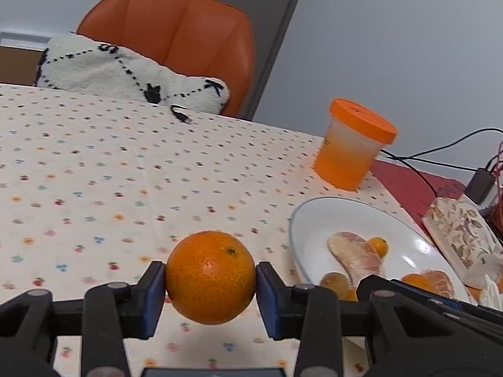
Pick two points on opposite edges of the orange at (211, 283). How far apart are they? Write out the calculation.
Physical size ≈ 3.9 cm
Edge pixels: (211, 230), (211, 324)
Size in the image = 324 − 230 = 94 px
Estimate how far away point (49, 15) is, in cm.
137.8
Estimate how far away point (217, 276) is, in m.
0.136
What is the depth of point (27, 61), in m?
1.370
